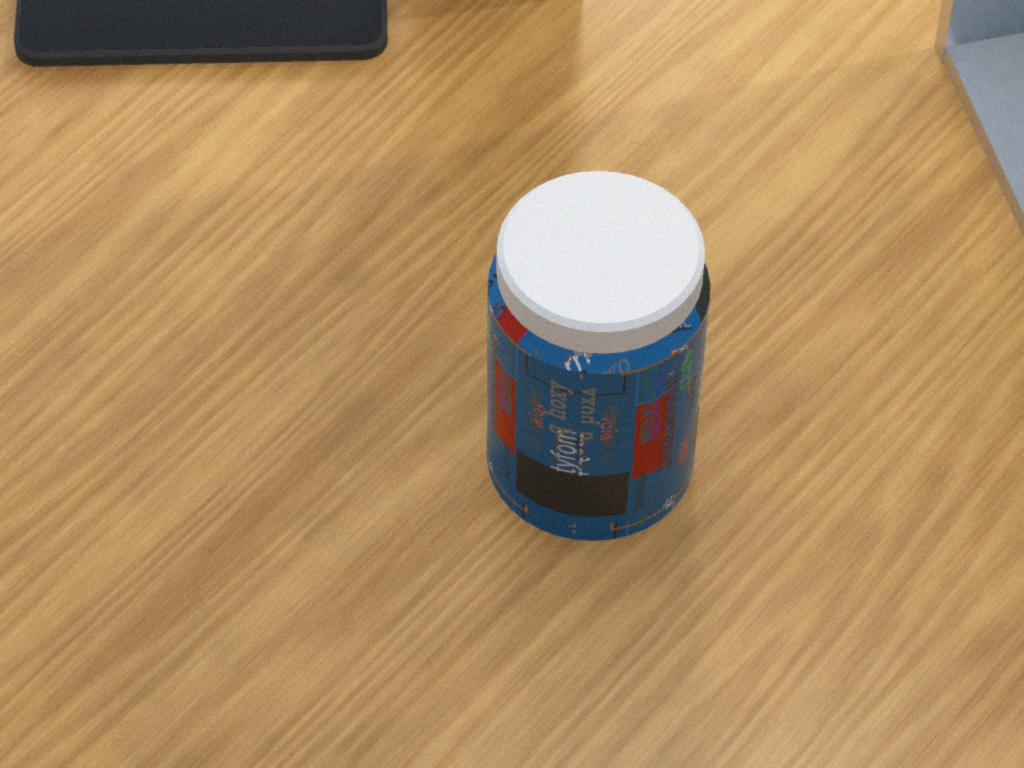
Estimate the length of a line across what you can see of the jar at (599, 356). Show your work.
Physical size ≈ 7.1 cm
Edge pixels: (487, 356), (703, 356)
Size in pixels = 703 − 487 = 216 px
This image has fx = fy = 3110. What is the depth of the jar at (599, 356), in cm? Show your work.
Distance from the camera = focal length × physical size ÷ size in pixels = 3110 × 7.1 ÷ 216 = 102.2 cm
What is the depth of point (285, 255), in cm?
114.6
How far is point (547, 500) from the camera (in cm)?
105.1
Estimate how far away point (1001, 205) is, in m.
1.164
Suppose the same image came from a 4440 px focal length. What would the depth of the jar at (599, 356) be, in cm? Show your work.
Distance from the camera = focal length × physical size ÷ size in pixels = 4440 × 7.1 ÷ 216 = 145.9 cm
